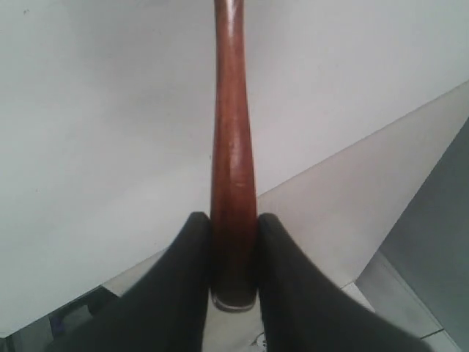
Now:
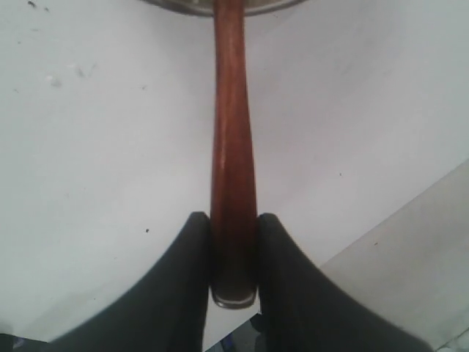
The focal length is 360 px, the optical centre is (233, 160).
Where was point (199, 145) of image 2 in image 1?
[75, 90]
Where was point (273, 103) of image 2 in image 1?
[161, 69]
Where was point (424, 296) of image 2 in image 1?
hidden
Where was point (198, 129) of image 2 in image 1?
[77, 72]
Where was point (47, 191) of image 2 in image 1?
out of view
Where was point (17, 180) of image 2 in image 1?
out of view
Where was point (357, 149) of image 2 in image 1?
hidden
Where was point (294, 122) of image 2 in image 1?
[176, 94]
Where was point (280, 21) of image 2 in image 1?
out of view
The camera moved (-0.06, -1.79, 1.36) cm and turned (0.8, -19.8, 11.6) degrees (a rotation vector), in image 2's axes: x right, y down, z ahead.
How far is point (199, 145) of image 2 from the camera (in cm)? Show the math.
Match in image 1: (75, 90)
Lens distortion: small
Corrected for the turn = (75, 90) rotated by (-0.8, 19.8, -11.6) degrees = (199, 119)
Disparity in y = 119 − 145 = -26 px
Pixels from centre = 119 − 160 = -41 px
Depth = (focal length × move down − pixels from centre × move ahead) / disparity = (360 × (-1.79) − (-41) × 1.36) / (-26) = (-644.4 − (-55.76)) / (-26) = -588.64 / (-26) = 22.6 cm
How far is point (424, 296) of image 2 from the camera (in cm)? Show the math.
Match in image 1: hidden, so can't triangulate
Depth ≈ 61.4 cm
